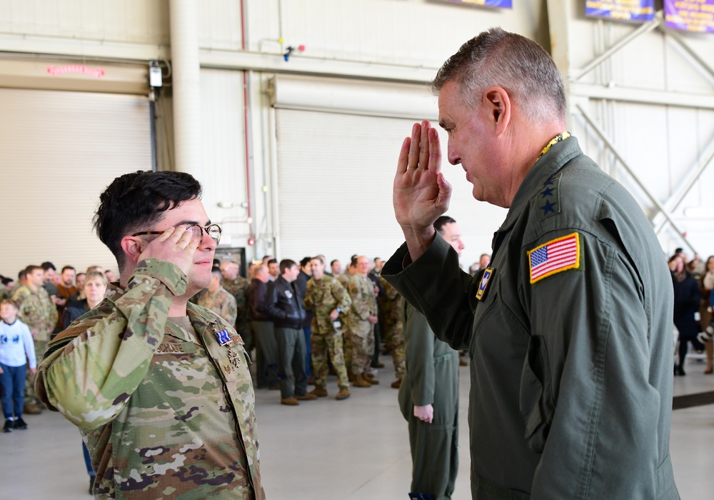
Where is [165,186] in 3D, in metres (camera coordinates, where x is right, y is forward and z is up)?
(-0.54, 1.74, 0.18)

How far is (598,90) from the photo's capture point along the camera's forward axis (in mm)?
14109

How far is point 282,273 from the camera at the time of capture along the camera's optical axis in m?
8.02

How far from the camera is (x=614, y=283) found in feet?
3.26

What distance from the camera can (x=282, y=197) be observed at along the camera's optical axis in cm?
1177

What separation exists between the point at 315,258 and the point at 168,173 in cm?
657

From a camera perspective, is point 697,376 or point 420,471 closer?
point 420,471

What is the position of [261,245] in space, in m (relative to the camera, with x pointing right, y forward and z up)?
(-1.77, 11.46, 0.09)

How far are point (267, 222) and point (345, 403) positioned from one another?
5.05 meters

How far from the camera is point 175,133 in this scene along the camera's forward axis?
34.2 feet

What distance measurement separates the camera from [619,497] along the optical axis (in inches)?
37.1

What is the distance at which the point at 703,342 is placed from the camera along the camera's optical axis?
9539mm

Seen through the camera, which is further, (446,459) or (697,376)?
(697,376)

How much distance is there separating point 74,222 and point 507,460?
10.8 meters

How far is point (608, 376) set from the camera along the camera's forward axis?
37.7 inches

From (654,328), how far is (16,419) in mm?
7001

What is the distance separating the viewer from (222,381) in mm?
1715

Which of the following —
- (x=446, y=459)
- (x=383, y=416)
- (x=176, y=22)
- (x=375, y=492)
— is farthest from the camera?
(x=176, y=22)

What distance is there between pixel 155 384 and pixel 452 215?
38.8ft

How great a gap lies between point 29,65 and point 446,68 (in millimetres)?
10633

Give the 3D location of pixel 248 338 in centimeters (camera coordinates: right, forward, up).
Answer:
(-161, 919, -132)

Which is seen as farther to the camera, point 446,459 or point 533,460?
point 446,459

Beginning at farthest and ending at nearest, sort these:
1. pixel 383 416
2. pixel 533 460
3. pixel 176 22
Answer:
pixel 176 22
pixel 383 416
pixel 533 460
